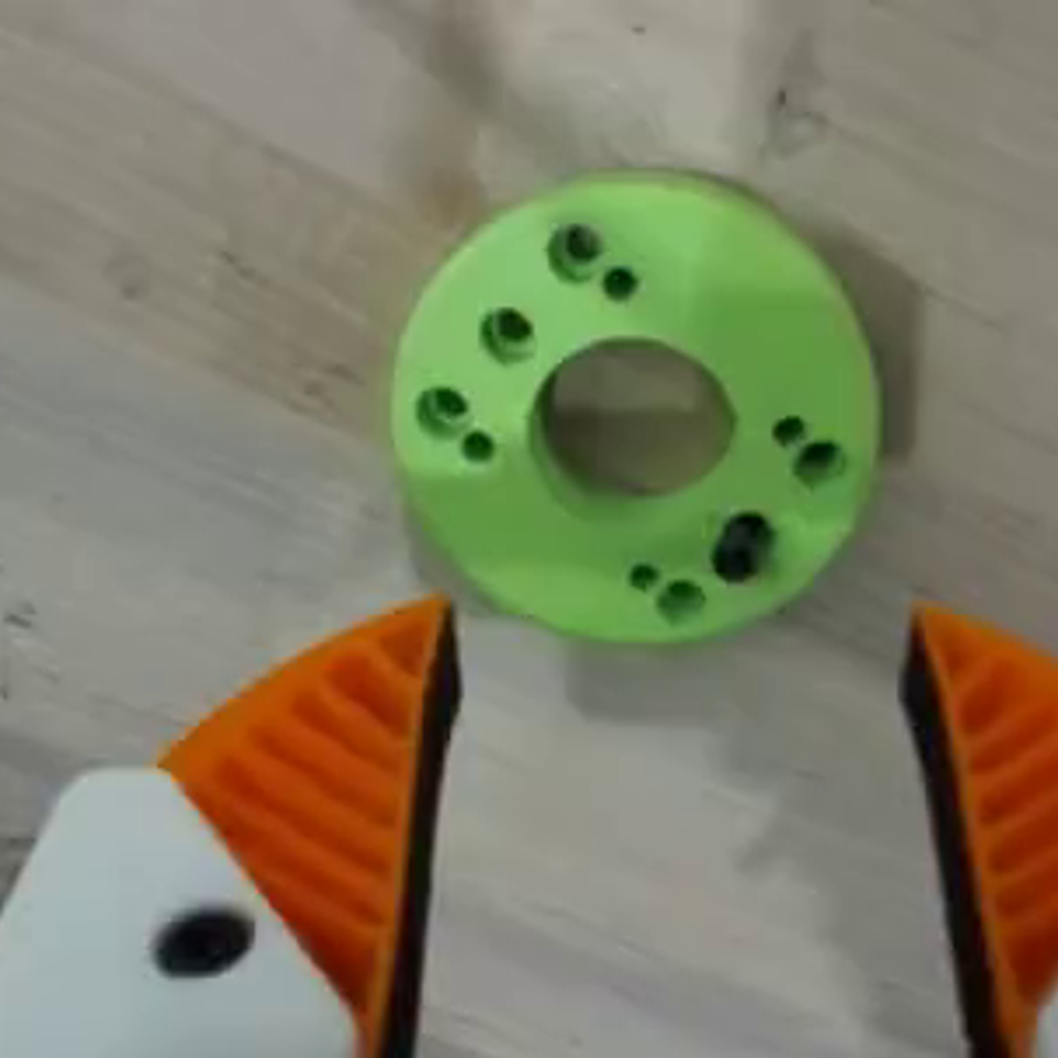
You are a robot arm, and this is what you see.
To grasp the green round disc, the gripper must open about 86 mm.
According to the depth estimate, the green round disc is 213 mm from the camera.
